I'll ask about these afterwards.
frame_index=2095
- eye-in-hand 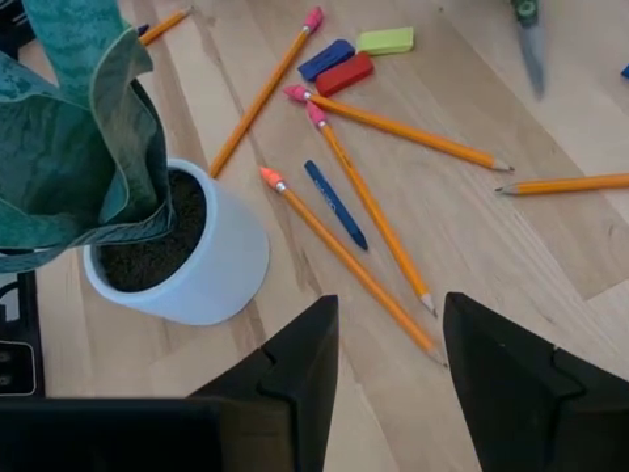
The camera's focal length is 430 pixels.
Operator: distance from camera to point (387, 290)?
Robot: 27 centimeters
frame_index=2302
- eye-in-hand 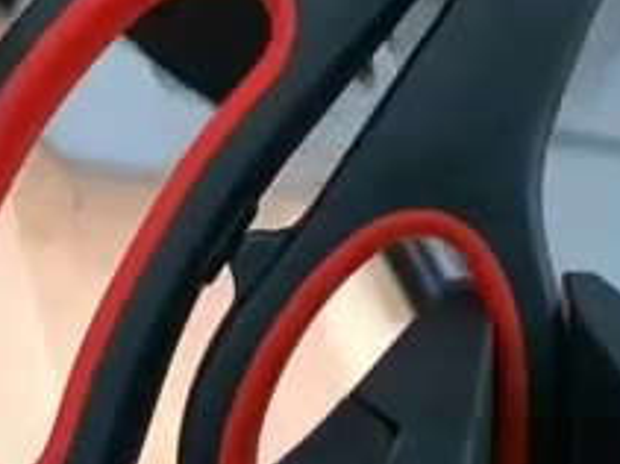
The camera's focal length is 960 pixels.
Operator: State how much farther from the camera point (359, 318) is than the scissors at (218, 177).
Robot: 41 centimeters
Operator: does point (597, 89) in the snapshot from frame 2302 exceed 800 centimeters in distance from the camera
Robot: no
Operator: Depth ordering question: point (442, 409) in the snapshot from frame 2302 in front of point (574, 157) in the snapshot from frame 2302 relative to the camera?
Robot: yes
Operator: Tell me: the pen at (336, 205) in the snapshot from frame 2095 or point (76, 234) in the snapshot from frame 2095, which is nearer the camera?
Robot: point (76, 234) in the snapshot from frame 2095
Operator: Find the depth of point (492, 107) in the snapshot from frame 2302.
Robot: 10 centimeters
